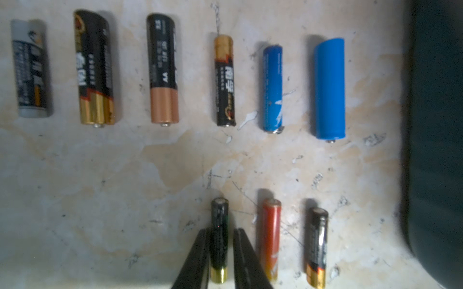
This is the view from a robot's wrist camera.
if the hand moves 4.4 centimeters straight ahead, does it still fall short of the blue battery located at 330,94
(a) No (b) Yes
a
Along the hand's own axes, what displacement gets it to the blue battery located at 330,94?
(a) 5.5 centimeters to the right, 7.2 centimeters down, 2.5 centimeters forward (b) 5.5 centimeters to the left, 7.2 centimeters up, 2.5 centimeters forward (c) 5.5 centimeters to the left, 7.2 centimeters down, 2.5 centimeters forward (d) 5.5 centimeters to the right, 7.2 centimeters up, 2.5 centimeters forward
d
